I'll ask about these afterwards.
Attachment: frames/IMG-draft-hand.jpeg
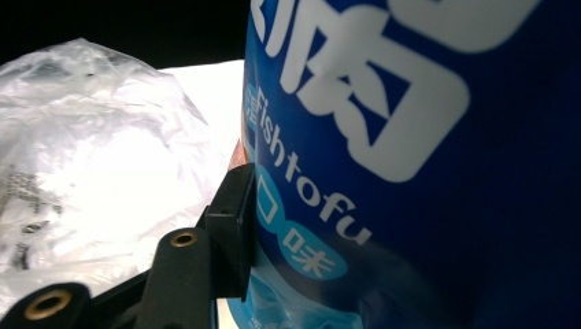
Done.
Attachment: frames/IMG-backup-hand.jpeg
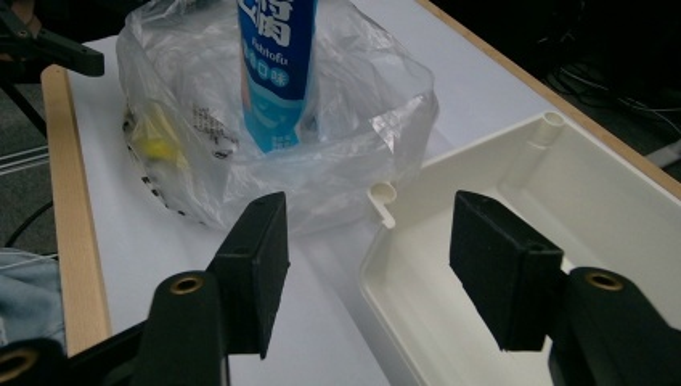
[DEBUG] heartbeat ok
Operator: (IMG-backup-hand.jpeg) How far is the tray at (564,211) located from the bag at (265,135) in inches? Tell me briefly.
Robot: 10.8 inches
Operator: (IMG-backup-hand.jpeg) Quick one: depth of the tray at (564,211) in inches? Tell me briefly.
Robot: 12.0 inches, roughly.
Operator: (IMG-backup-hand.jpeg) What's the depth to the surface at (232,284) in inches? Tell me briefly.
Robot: About 2.8 inches from the camera.
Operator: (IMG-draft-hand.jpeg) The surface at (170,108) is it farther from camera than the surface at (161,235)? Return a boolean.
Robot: true
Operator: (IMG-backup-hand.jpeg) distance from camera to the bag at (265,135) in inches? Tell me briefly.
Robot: Maybe 12.7 inches.
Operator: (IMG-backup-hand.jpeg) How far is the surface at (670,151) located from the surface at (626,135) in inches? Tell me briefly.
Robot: 8.9 inches or so.
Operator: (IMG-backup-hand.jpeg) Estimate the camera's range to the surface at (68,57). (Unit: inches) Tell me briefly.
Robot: Approximately 10.6 inches.
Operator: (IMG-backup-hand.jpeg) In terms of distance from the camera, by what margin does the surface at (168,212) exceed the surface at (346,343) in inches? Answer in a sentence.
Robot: That's about 1.9 inches.
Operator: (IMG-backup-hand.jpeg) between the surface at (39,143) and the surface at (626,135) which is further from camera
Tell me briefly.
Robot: The surface at (626,135), I'd say.
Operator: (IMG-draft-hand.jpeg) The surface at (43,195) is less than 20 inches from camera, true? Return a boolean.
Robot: true
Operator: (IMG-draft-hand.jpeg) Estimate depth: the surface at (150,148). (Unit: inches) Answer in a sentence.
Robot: It's 14.7 inches away.
